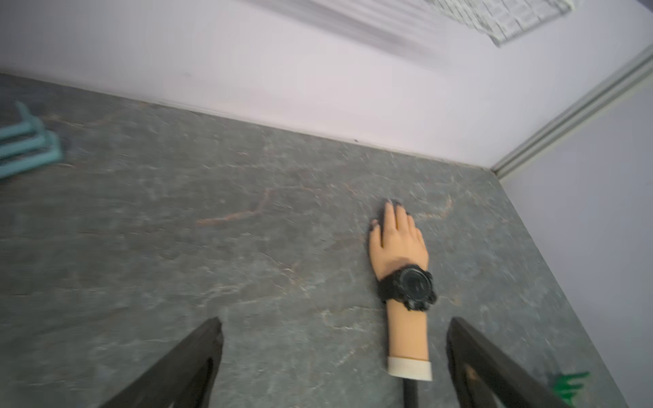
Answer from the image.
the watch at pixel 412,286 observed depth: 11.3 inches
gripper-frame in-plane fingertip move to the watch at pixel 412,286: 4.1 inches to the right, 5.2 inches down
